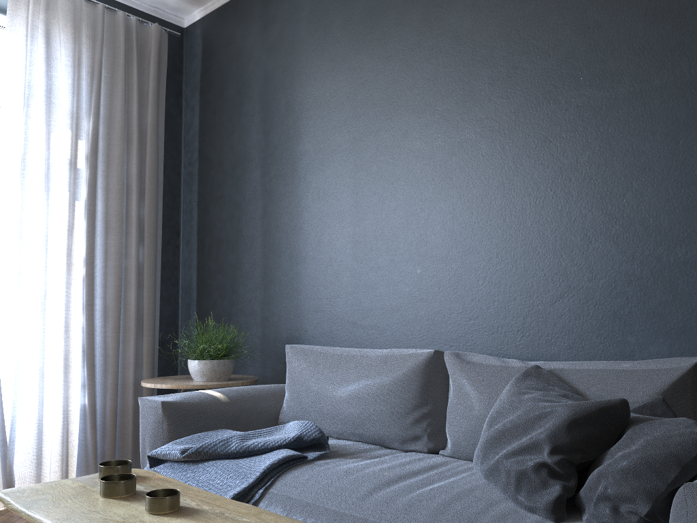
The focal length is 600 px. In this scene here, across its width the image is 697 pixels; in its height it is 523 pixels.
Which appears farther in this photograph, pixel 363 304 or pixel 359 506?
pixel 363 304

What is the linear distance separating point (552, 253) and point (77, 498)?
1777 millimetres

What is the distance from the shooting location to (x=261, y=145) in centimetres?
354

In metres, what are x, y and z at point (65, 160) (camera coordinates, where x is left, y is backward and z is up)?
(1.58, -3.37, 0.62)

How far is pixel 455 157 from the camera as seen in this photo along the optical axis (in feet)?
8.57

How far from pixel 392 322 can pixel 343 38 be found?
1496mm

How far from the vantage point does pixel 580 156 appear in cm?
224

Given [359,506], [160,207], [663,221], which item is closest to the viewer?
[359,506]

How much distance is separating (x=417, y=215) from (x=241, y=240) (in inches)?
51.0

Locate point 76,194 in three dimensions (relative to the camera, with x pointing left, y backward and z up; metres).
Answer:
(1.51, -3.36, 0.43)

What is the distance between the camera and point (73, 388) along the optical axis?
10.8 ft

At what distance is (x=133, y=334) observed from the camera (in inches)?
139

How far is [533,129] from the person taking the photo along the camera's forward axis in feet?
7.78

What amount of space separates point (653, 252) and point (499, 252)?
0.58 meters

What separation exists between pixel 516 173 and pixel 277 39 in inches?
71.0

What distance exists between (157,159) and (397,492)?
108 inches

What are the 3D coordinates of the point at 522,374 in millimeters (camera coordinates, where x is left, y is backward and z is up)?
(-553, -1920, -328)

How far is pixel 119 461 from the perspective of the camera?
1.42m

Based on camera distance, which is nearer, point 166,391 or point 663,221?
point 663,221

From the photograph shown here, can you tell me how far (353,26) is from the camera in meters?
3.08

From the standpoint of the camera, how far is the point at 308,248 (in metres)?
3.21

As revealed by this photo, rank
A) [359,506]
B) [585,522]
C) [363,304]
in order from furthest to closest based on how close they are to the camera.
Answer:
[363,304] → [359,506] → [585,522]

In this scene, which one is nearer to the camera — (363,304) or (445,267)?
(445,267)
